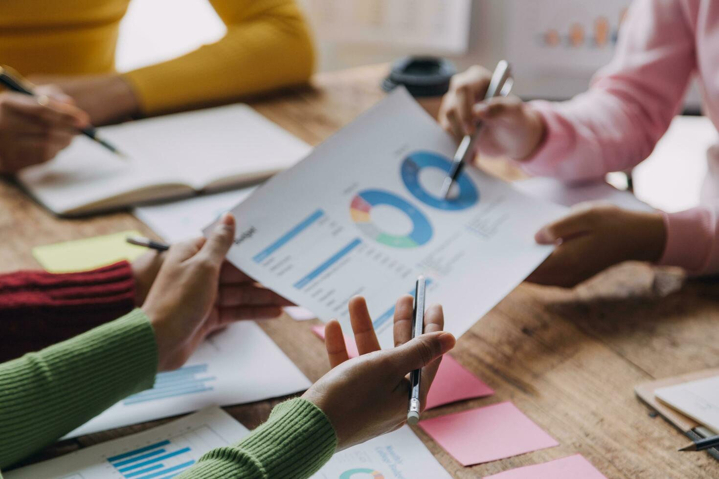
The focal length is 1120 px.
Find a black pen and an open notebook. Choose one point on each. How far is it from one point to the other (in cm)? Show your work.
Black pen: pixel (415, 333), depth ≈ 83.1 cm
Open notebook: pixel (165, 161), depth ≈ 125.7 cm
Gap in the image plane ≈ 30.3 cm
Depth gap = 125.7 - 83.1 = 42.6 cm
Total distance = sqrt(gap in the image plane^2 + depth gap^2) = sqrt(30.3^2 + 42.6^2) = 52.3 cm
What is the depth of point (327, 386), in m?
0.790
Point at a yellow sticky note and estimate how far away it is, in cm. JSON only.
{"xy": [87, 252], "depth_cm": 109.9}
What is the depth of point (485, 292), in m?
0.947
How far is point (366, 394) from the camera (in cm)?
79.0
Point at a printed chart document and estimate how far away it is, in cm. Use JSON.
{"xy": [389, 224], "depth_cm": 100.5}
